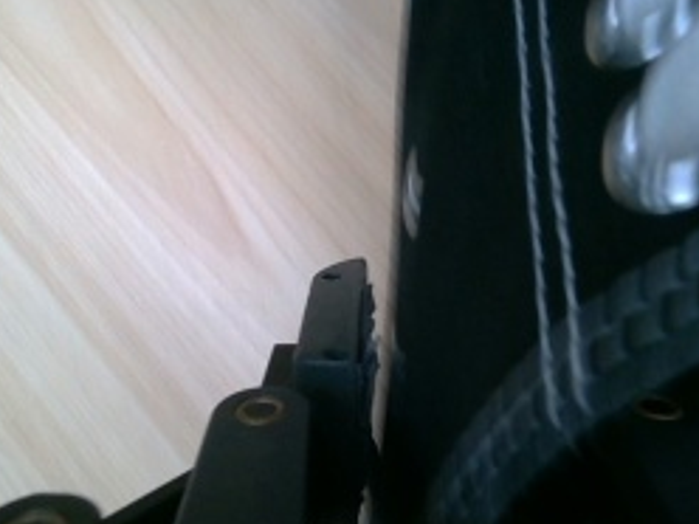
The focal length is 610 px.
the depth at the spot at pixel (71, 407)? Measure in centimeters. About 13.4 cm from the camera.
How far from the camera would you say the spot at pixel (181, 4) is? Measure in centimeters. The depth is 13.7 cm.
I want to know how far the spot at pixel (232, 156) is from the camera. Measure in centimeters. 13.2 cm, roughly.
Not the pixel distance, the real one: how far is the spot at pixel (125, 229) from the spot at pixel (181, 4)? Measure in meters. About 0.052 m apart.
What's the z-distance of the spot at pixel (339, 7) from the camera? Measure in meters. 0.130 m, roughly.
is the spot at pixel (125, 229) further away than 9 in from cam Nope
